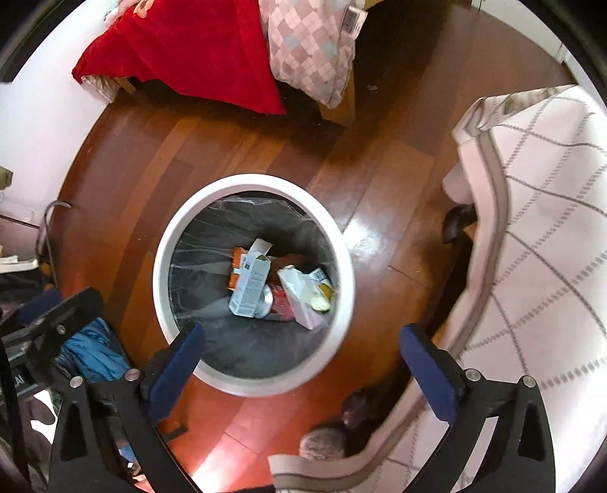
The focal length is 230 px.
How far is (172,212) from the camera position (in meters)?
0.597

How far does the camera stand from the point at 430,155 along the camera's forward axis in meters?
0.475

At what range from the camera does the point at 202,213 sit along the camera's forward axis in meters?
0.274

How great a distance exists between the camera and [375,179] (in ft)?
1.620

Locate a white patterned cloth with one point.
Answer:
(538,242)

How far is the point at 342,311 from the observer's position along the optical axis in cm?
20.7

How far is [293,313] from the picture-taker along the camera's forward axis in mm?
422

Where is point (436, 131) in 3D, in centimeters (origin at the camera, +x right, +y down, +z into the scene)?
(35.4, -33.4, 48.0)

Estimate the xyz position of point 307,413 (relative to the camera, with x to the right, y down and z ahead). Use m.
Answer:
(0.013, 0.353, 0.446)

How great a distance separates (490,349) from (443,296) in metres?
0.341

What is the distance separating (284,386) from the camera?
21.3 centimetres

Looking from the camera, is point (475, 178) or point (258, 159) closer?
point (475, 178)

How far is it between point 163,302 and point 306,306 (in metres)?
0.222

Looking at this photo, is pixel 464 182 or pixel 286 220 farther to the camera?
pixel 464 182

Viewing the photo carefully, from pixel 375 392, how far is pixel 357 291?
0.226 m

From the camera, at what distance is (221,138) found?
60.3 cm

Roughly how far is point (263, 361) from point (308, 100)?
0.656 metres

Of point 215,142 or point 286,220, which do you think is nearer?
point 286,220
